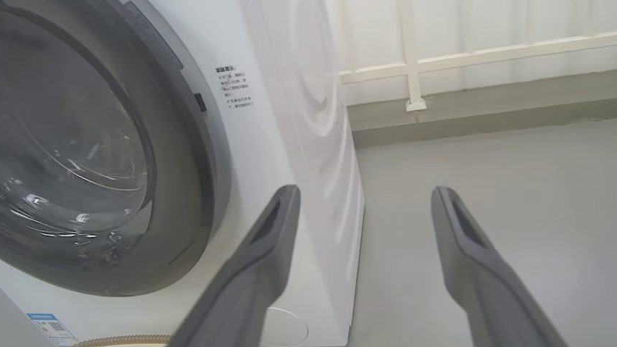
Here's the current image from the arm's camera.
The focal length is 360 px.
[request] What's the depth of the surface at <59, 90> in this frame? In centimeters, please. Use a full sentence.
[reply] From the viewpoint of this photo, the surface at <59, 90> is 43.4 centimeters away.
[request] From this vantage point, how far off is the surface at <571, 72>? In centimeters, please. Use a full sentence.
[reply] Seen from the camera, the surface at <571, 72> lies at a depth of 124.0 centimeters.
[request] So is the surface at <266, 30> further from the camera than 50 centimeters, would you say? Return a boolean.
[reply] False
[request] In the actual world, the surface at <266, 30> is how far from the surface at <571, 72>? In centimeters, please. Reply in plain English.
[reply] Straight-line distance, the surface at <266, 30> to the surface at <571, 72>: 136.2 centimeters.
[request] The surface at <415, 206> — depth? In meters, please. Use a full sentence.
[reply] From where the picture was taken, the surface at <415, 206> is about 0.906 meters away.
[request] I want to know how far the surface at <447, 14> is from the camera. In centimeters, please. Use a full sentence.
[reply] The range from the camera to the surface at <447, 14> is 121.6 centimeters.
